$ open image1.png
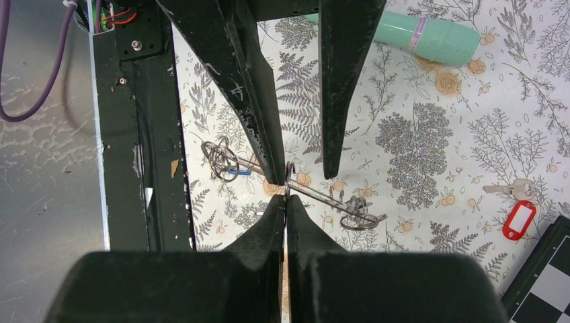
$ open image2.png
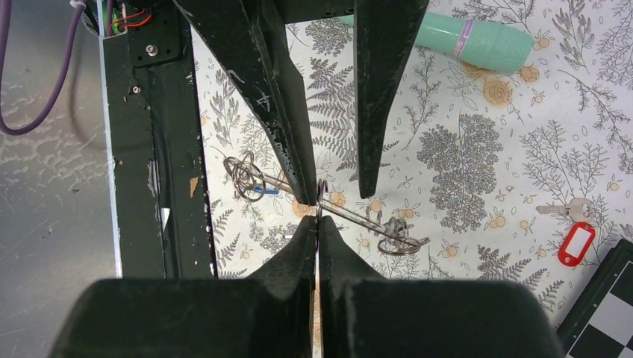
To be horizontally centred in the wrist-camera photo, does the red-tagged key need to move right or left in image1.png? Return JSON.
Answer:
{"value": "left"}
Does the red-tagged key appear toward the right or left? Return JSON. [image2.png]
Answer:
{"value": "right"}
